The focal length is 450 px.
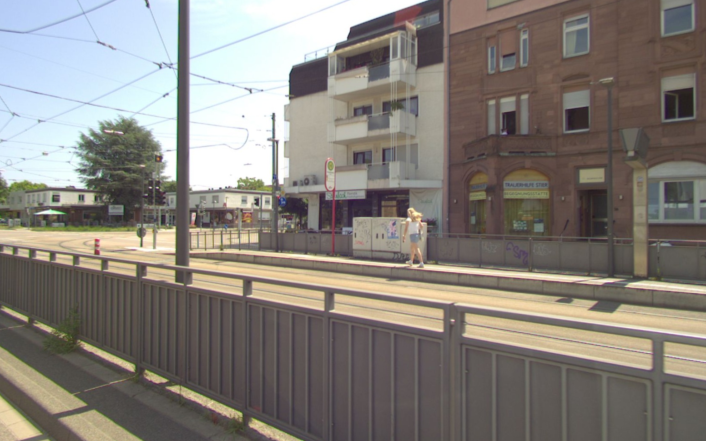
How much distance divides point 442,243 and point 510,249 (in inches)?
82.5

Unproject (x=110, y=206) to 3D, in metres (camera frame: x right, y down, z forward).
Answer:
(-40.48, -2.20, 73.41)

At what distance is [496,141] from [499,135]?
375 millimetres

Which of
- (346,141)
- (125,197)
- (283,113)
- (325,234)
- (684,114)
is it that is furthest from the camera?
(125,197)

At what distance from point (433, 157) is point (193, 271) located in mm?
16350

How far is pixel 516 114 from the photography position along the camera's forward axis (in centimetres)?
2266

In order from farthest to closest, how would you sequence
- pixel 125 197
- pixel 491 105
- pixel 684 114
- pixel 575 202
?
pixel 125 197
pixel 491 105
pixel 575 202
pixel 684 114

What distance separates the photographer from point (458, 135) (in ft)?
80.4

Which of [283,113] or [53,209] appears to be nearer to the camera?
[283,113]

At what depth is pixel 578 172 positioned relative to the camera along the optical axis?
21.1m

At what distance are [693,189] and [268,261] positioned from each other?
16888 mm

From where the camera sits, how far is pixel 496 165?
21.4 meters

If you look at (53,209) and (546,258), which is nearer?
(546,258)

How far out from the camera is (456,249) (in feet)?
46.3

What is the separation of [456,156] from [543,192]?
15.9 ft

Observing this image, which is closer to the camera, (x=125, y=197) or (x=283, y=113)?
(x=283, y=113)

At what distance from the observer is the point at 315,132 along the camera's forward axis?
30.9 m

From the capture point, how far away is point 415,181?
81.4ft

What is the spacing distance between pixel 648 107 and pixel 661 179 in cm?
571

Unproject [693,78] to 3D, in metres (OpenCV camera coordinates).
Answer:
(13.39, -5.45, 18.66)

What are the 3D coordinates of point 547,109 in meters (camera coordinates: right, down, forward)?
(9.08, -5.09, 21.79)

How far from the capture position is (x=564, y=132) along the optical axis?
21.4 metres

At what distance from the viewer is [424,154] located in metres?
25.7
